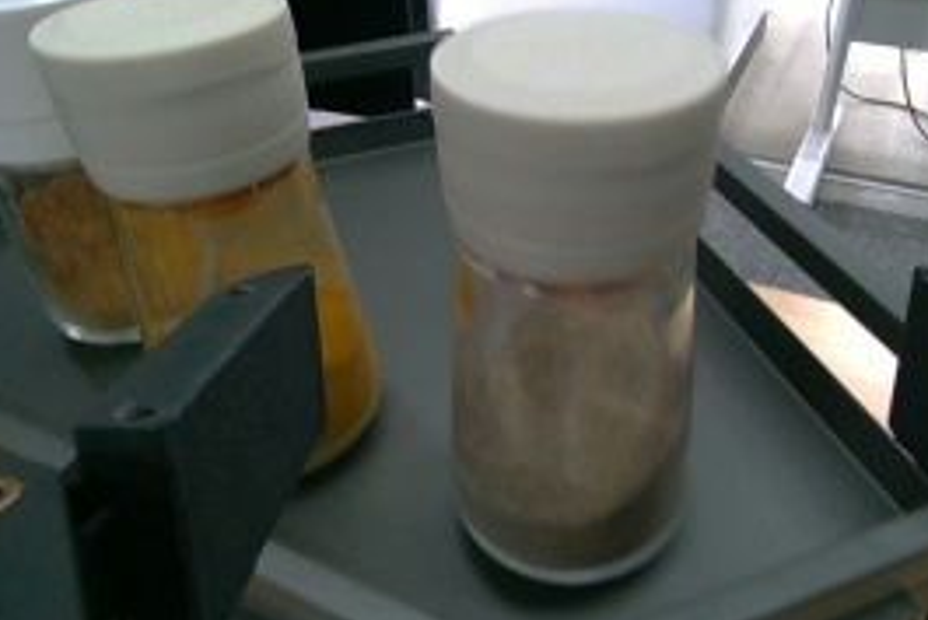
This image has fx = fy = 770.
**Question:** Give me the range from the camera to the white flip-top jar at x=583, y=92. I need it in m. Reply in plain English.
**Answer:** Looking through the camera, the white flip-top jar at x=583, y=92 is about 0.13 m away.

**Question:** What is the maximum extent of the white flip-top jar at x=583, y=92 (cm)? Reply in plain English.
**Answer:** The longest side of the white flip-top jar at x=583, y=92 is approximately 13 cm.

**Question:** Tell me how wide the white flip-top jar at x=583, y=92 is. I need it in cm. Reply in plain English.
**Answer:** The physical width of the white flip-top jar at x=583, y=92 comes out to 5 cm.

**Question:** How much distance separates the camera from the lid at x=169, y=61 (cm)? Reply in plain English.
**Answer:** From the viewpoint of this photo, the lid at x=169, y=61 is 16 cm away.

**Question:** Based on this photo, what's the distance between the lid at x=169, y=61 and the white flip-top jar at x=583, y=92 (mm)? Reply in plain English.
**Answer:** The 3D distance between the lid at x=169, y=61 and the white flip-top jar at x=583, y=92 comes to 88 mm.

